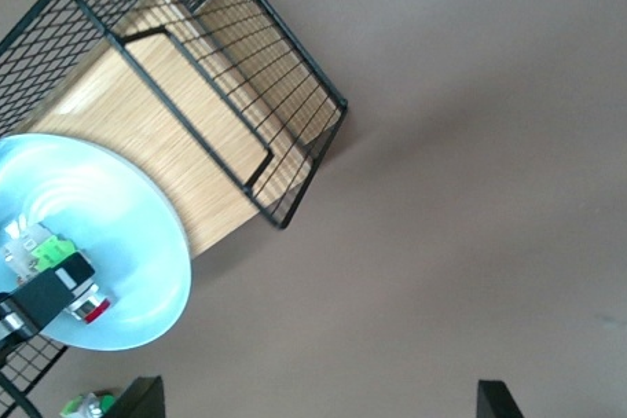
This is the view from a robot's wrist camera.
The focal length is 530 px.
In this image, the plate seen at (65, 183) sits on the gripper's left.
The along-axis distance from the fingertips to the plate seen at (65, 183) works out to 228 millimetres.
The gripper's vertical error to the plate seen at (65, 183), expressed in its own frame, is 46 millimetres up.
